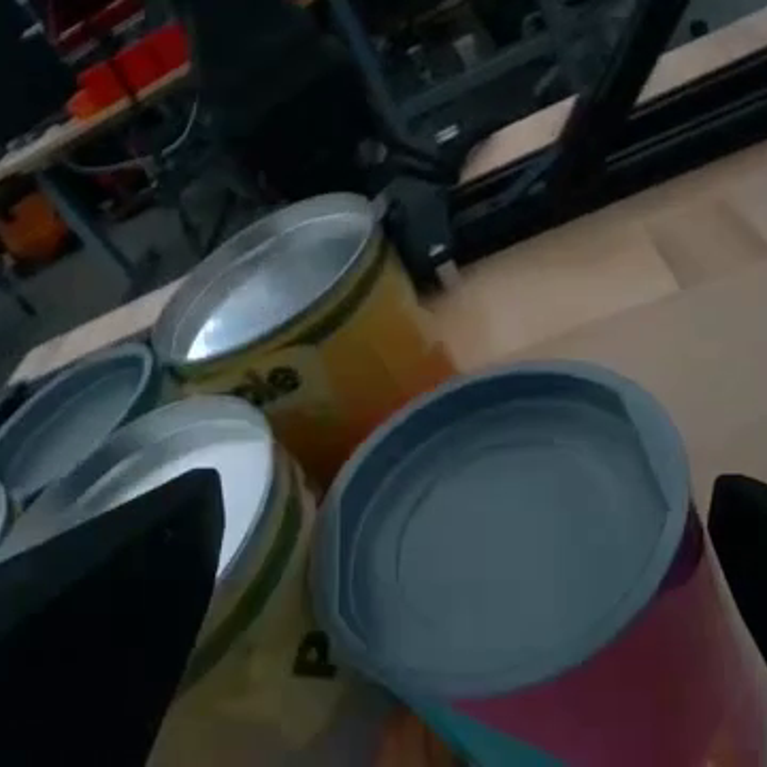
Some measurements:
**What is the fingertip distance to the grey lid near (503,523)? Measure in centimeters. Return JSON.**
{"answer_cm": 0.4}

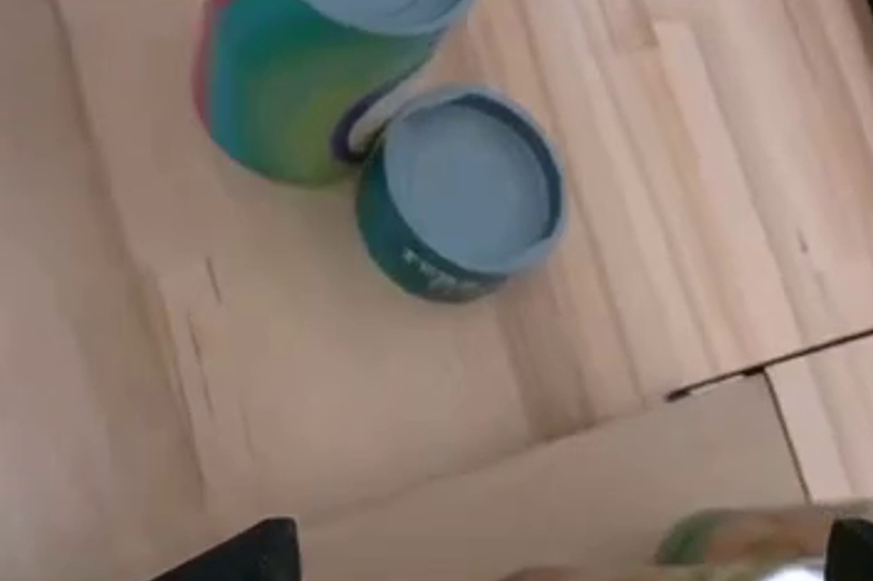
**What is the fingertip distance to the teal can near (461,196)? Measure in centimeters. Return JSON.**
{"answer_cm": 17.4}

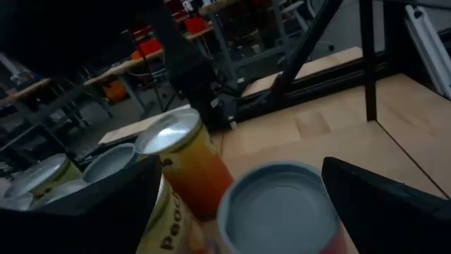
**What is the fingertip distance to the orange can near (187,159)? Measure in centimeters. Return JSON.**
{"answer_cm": 9.7}

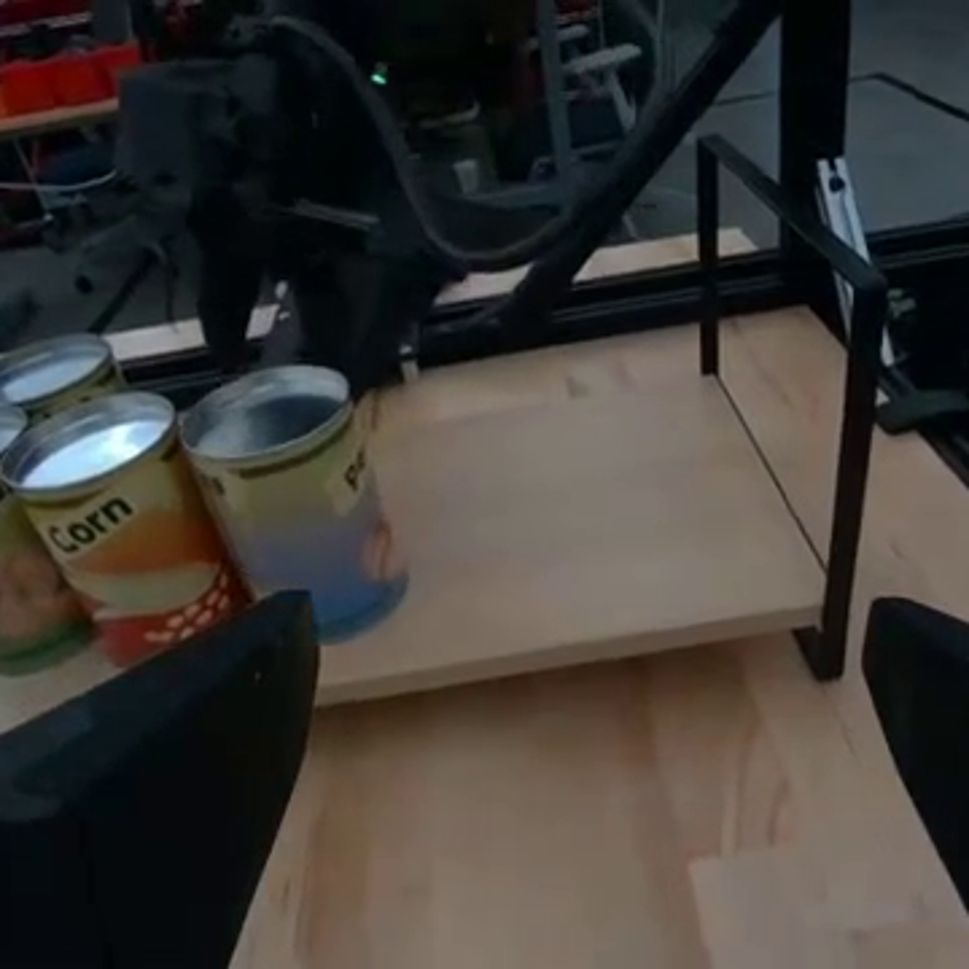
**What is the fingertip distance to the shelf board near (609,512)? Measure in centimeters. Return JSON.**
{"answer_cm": 30.6}

